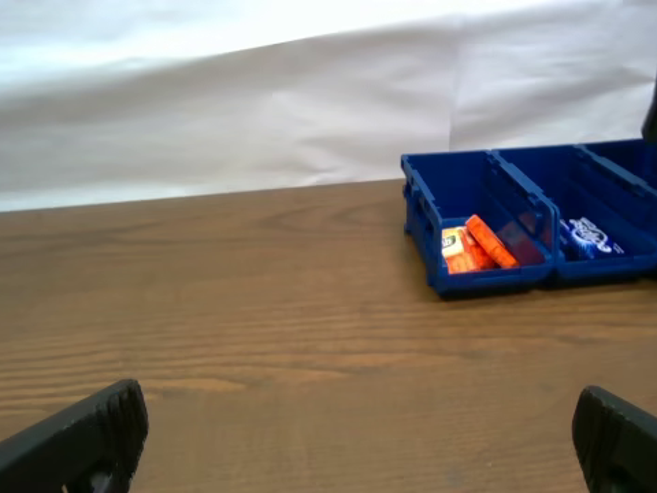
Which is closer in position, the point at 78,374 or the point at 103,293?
the point at 78,374

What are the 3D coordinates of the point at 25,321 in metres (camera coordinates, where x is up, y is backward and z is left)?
(-0.067, -0.408, 0.270)

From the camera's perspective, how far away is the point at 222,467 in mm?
269

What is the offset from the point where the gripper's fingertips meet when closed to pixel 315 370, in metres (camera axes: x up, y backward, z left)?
(-0.056, -0.234, 0.014)

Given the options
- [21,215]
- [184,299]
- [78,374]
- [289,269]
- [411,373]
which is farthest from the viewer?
[21,215]

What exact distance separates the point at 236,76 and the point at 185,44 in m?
0.065

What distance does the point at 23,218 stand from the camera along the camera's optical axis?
594 mm

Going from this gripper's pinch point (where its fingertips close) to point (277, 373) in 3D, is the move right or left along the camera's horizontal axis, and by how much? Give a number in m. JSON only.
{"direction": "left", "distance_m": 0.043}

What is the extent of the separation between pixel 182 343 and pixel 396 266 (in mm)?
209

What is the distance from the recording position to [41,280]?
18.22 inches

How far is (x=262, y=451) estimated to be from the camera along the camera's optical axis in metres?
0.277

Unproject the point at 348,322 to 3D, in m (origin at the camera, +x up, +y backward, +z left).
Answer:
(-0.064, -0.374, -0.018)

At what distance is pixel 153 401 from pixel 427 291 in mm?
241

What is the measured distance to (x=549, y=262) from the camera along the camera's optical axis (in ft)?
1.174

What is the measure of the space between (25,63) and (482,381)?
593mm

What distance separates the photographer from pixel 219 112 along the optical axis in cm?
56.7

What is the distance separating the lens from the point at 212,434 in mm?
290

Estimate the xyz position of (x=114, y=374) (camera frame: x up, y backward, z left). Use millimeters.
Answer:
(-97, -342, 161)

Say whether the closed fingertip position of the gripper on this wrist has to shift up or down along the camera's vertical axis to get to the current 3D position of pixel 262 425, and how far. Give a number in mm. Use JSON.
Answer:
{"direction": "down", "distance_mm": 82}

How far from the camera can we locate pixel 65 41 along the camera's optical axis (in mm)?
517

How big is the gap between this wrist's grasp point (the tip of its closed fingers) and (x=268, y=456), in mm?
204

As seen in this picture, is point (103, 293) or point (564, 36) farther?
point (564, 36)

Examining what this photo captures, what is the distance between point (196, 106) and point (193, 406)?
1.264 ft

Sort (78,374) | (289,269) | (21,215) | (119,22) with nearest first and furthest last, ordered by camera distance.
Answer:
(78,374), (289,269), (119,22), (21,215)

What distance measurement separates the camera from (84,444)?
0.272 feet

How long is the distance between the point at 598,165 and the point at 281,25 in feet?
1.248

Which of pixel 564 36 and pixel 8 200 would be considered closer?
pixel 564 36
